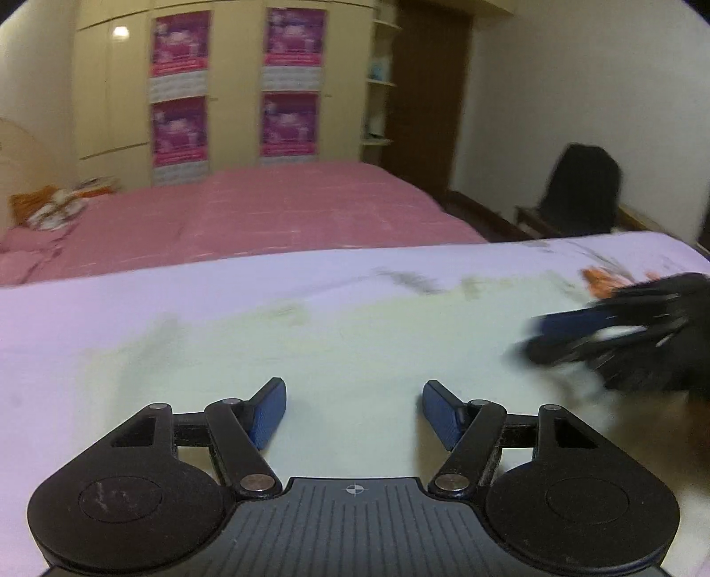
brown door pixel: (426, 88)
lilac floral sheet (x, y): (111, 302)
